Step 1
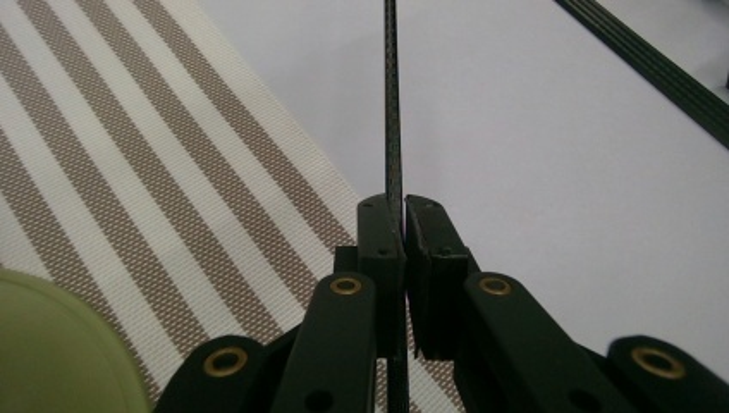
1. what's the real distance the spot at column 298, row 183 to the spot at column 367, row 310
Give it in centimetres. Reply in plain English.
Estimated: 11.1 centimeters.
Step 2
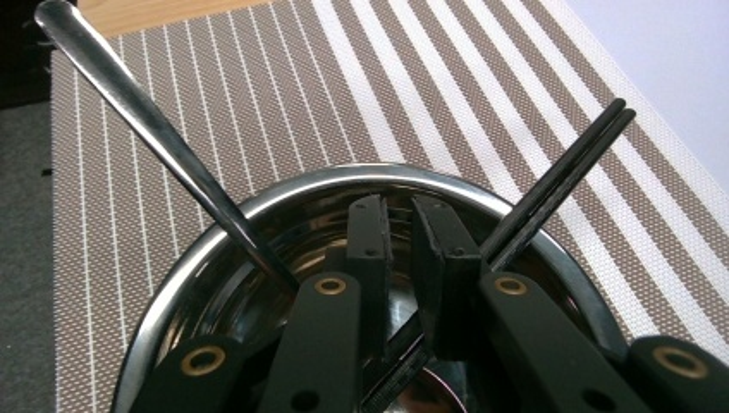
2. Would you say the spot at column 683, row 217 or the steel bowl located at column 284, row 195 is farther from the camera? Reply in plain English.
The spot at column 683, row 217, by depth.
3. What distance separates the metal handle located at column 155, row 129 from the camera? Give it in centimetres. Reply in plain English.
It's roughly 10.2 centimeters from the lens.
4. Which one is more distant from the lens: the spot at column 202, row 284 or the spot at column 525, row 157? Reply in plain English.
The spot at column 525, row 157, it's more distant.
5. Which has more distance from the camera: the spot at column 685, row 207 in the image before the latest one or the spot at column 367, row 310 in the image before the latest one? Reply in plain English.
Farther: the spot at column 685, row 207 in the image before the latest one
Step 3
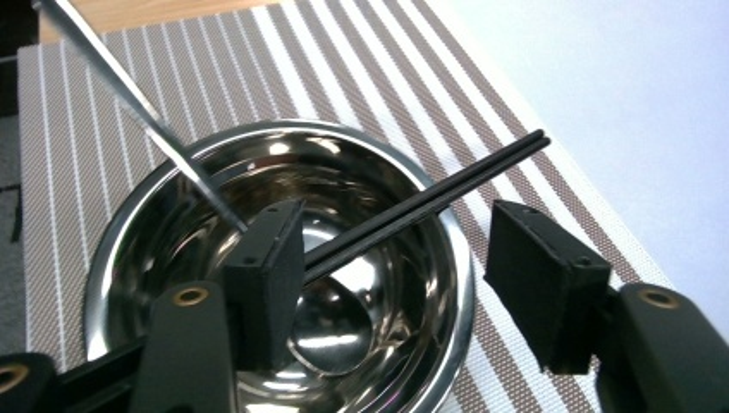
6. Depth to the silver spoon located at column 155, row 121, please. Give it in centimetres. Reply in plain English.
Roughly 14.5 centimeters from the viewpoint.
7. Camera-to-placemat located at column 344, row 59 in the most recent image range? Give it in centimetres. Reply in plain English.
Roughly 26.1 centimeters from the viewpoint.
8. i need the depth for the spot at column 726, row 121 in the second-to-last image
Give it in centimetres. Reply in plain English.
It's roughly 19.5 centimeters from the lens.
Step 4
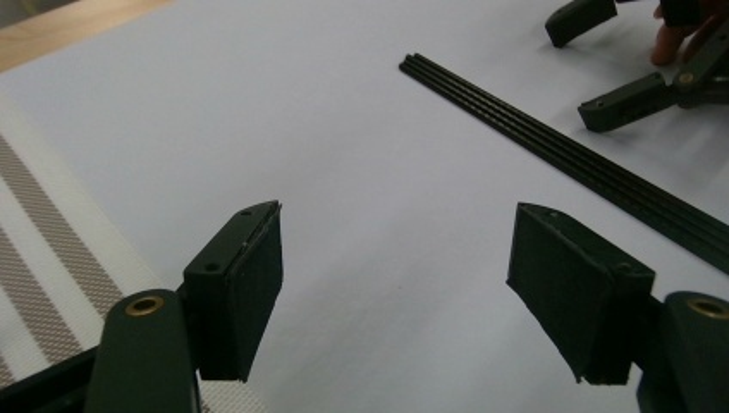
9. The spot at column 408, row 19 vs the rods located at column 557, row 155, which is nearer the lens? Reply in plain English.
The rods located at column 557, row 155 are in front.
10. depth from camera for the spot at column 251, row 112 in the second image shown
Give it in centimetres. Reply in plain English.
The camera is 19.4 centimeters from the spot at column 251, row 112 in the second image shown.
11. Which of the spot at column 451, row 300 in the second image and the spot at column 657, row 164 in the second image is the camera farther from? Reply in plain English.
the spot at column 657, row 164 in the second image
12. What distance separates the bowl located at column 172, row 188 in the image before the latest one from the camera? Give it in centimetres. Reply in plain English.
I'd estimate 14.9 centimeters.
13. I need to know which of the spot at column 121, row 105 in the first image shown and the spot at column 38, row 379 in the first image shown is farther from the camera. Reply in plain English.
The spot at column 121, row 105 in the first image shown lies farther out.
